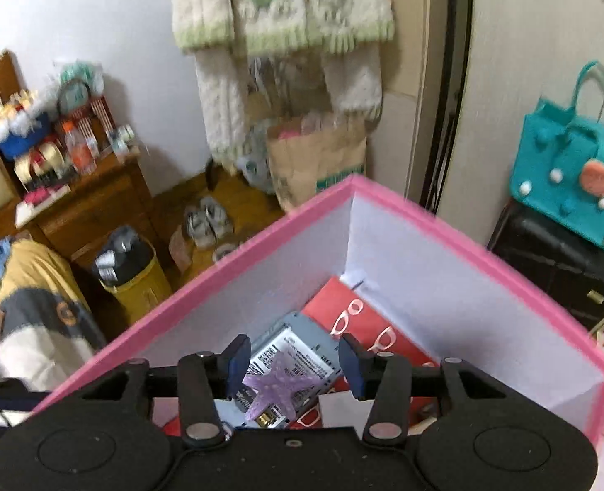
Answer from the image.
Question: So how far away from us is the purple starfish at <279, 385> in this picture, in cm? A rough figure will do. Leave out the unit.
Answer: 20

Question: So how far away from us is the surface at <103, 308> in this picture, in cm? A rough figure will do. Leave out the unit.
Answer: 94

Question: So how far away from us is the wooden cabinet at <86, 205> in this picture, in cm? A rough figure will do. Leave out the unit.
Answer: 80

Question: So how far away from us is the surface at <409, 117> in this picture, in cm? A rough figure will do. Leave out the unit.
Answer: 95

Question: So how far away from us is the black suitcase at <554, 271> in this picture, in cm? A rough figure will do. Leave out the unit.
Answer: 50

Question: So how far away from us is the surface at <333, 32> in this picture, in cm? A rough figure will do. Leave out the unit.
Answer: 68

